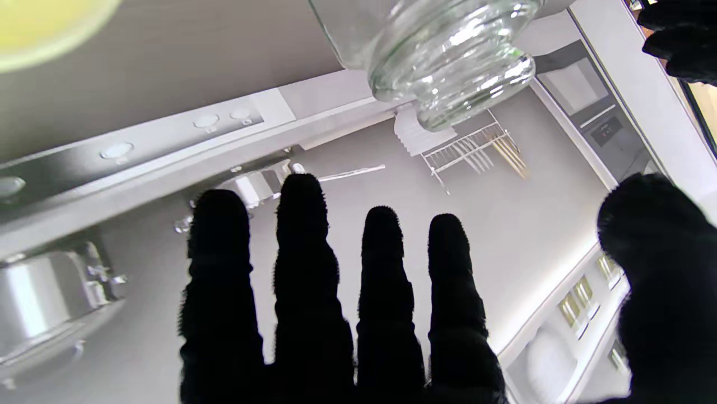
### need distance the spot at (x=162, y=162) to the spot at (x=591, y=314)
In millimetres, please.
Around 693 millimetres.

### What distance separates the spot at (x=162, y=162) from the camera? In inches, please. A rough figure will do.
Around 14 inches.

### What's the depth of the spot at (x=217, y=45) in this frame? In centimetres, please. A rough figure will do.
Around 30 centimetres.

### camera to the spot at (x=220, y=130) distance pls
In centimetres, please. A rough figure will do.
Around 40 centimetres.

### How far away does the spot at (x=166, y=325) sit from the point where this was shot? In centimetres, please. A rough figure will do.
Around 31 centimetres.

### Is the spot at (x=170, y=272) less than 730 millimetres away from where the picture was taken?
Yes.

